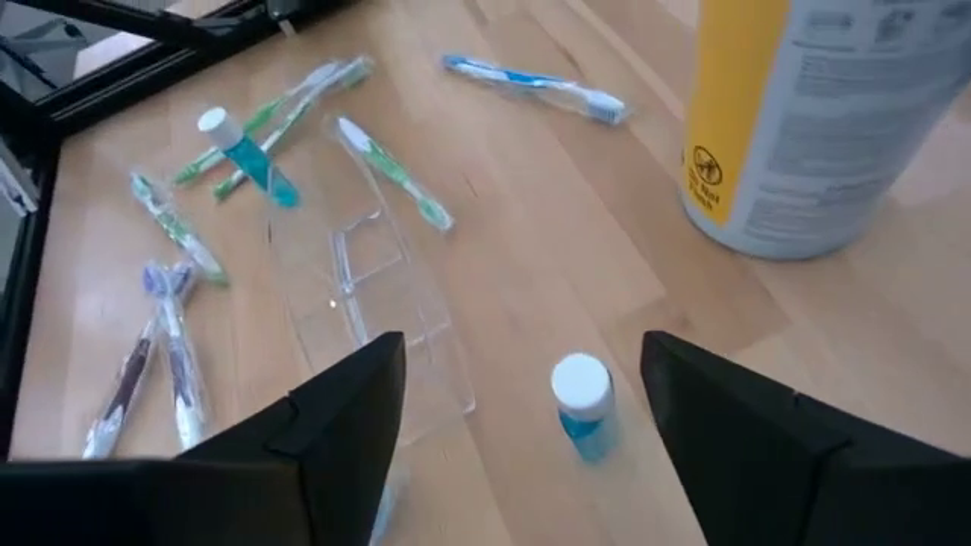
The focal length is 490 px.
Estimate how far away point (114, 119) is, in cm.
55.6
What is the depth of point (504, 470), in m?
0.269
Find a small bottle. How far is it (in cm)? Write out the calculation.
Location: (217, 123)
Opposite edges: (205, 112), (296, 204)
Apparent span = √((296 - 205)² + (204 - 112)²) = 129 px
Actual span ≈ 9.5 cm
Distance = focal length × actual span / apparent span = 490 × 9.5 / 129 = 36.1 cm
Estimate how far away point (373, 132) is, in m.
0.432
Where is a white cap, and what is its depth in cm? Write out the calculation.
Location: (581, 376)
Opposite edges: (581, 354), (581, 419)
Apparent span = 419 - 354 = 65 px
Actual span ≈ 2.5 cm
Distance = focal length × actual span / apparent span = 490 × 2.5 / 65 = 18.8 cm
